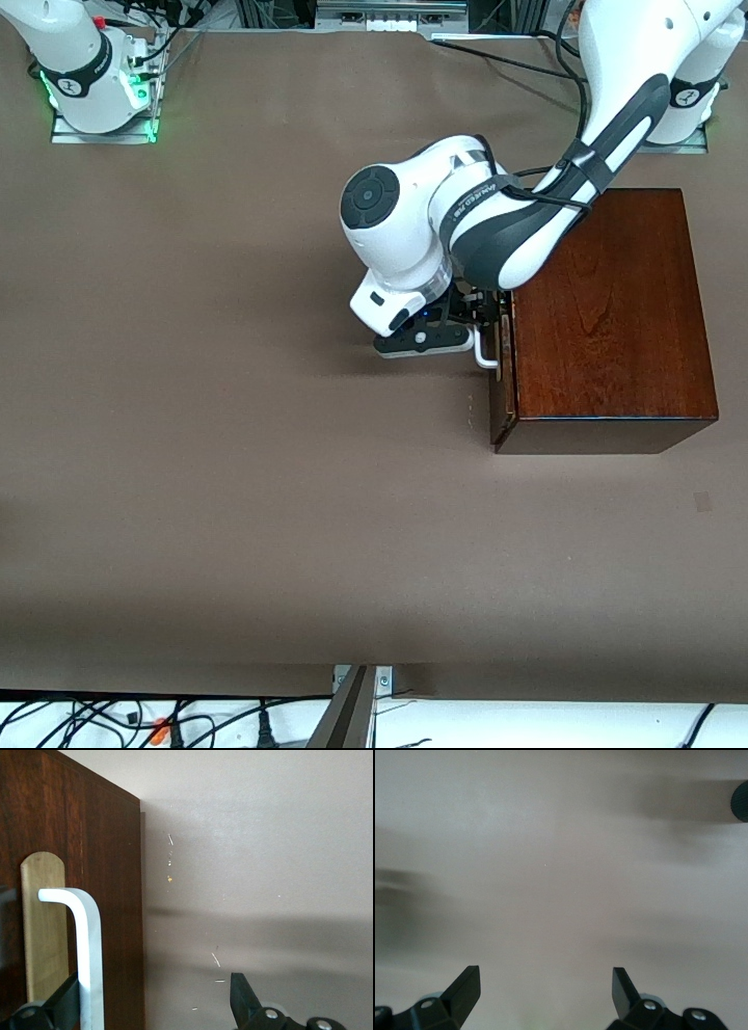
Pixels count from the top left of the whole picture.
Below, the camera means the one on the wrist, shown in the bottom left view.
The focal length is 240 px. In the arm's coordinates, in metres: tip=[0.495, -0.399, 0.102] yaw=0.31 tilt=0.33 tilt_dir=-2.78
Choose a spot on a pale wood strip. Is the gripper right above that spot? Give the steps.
Pale wood strip: pixel (43, 921)
Where the gripper would land: (199, 932)
Offset right in the image ≈ -0.058 m
Offset up in the image ≈ 0.045 m
Image right, in the arm's axes = (cos(yaw), sin(yaw)) = (cos(0.31), sin(0.31)) = (0.952, 0.305)
Image up, in the arm's axes = (-sin(yaw), cos(yaw)) = (-0.305, 0.952)
Move = offset right × image right + offset up × image up = -0.058 × (0.952, 0.305) + 0.045 × (-0.305, 0.952) = (-0.069, 0.025) m
Goal = tip + move = (0.495, -0.399) + (-0.069, 0.025) = (0.426, -0.374) m
Length of the move = √((-0.069)² + 0.025²) = 0.073 m
Lined up (within 0.02 m)? 0.073 ≥ 0.02, so no
